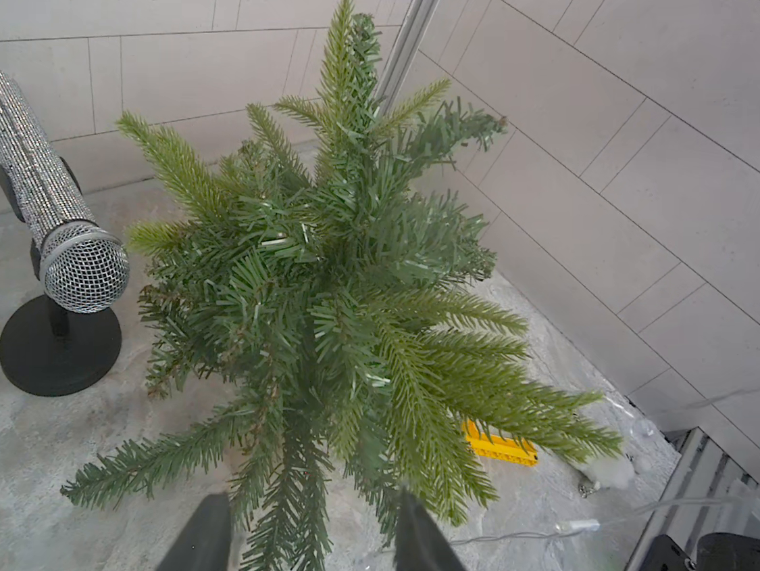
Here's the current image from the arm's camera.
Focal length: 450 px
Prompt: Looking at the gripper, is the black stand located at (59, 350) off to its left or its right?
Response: left

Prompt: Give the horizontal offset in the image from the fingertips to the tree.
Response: left 5 millimeters

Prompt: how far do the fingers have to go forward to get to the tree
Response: about 147 millimeters

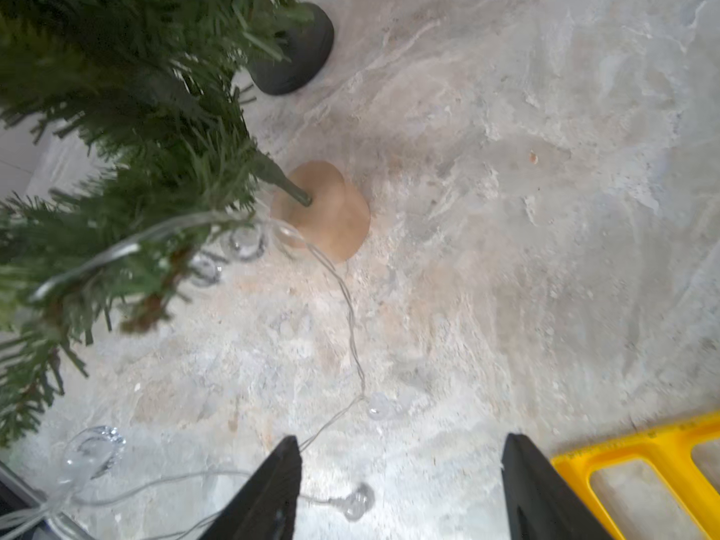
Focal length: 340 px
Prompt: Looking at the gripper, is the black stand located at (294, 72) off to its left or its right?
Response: left

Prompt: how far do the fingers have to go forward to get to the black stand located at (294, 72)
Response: about 386 millimeters

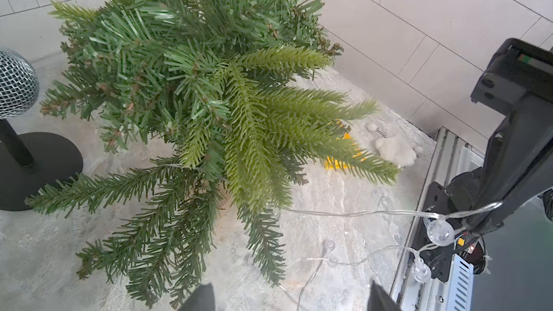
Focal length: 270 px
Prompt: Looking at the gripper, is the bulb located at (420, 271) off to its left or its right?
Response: right

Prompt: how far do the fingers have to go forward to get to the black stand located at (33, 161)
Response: about 255 millimeters

